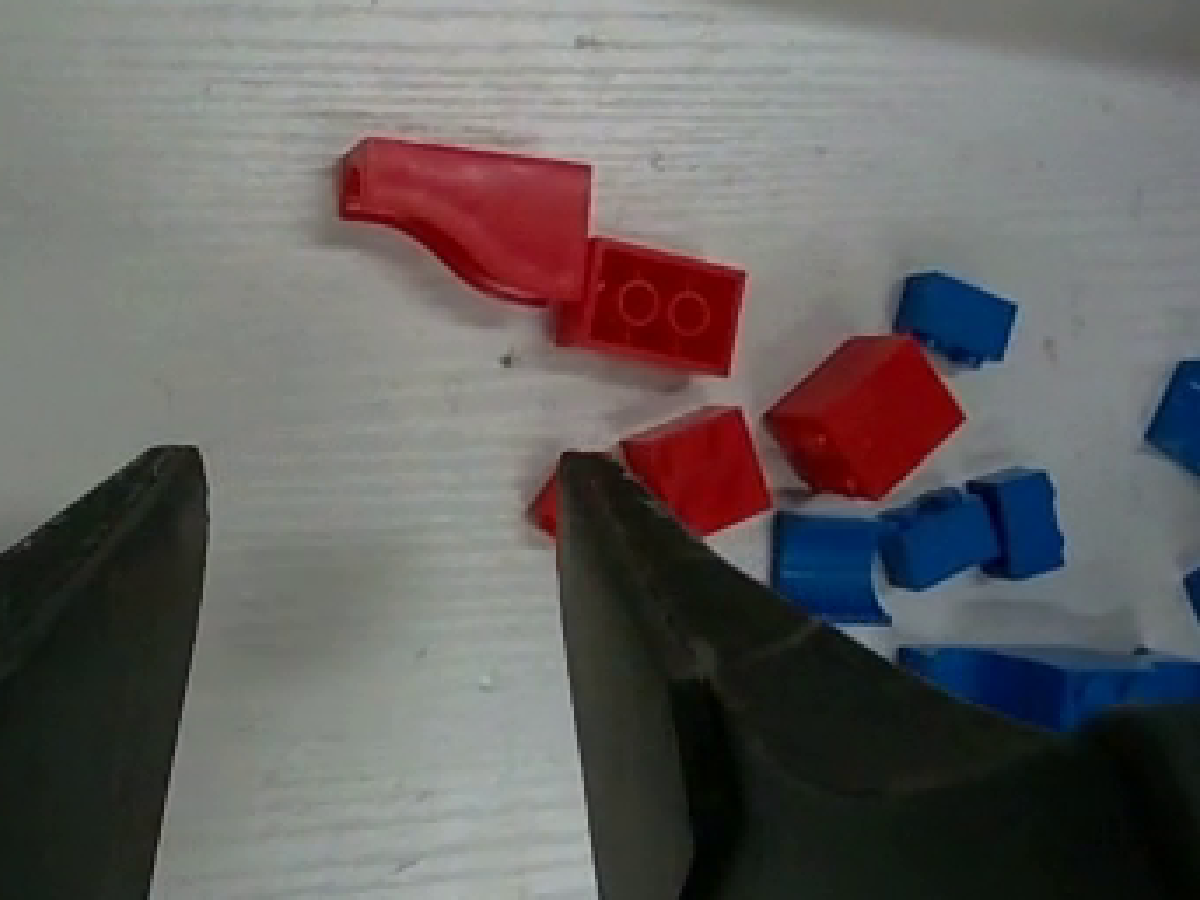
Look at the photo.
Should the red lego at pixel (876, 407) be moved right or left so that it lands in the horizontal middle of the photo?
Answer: Left
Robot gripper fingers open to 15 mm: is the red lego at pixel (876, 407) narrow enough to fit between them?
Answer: No
